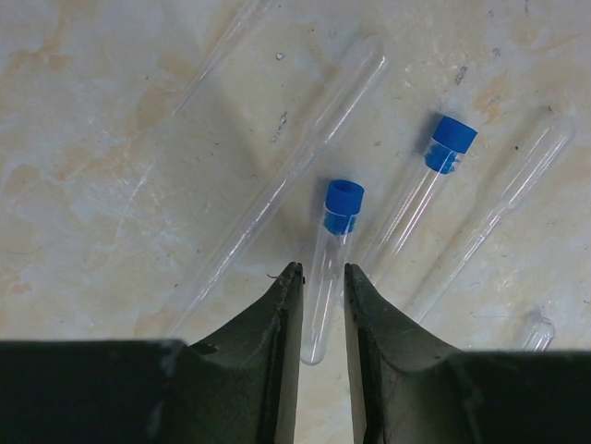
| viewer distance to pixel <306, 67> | 124 millimeters |
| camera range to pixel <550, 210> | 154 millimeters |
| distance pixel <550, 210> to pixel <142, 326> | 174 millimeters |
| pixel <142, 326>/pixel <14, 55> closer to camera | pixel <14, 55> |
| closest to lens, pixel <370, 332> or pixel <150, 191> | pixel <370, 332> |
